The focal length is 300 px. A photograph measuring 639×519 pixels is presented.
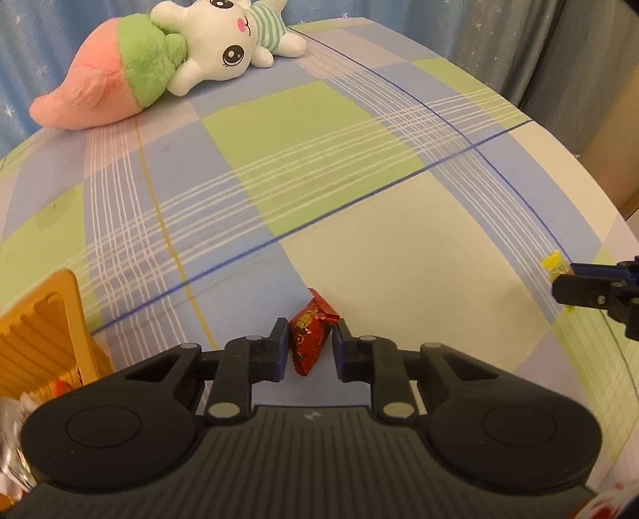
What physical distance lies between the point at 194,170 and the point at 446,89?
322 mm

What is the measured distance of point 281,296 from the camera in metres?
0.192

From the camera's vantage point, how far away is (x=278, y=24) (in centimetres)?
31.6

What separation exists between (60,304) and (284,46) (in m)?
0.388

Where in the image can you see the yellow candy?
(553,266)

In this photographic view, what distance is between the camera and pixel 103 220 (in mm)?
221

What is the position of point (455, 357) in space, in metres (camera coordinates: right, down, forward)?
(0.046, 0.034, 0.084)

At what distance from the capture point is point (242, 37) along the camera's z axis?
27.7 centimetres

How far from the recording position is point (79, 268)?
0.198m

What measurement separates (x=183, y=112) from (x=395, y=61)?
0.971ft

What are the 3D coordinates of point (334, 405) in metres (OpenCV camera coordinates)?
(0.013, 0.089, 0.158)

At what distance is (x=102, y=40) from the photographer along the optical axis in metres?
0.198

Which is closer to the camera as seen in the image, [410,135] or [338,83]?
[410,135]

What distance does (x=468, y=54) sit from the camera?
844 mm

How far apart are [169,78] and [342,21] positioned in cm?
37.9

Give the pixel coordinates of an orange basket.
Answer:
(44, 331)

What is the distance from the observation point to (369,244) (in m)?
0.210

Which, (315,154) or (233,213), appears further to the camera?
(315,154)

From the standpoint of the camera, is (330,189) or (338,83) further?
(338,83)

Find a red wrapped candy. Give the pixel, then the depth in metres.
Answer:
(312,339), 0.148 metres
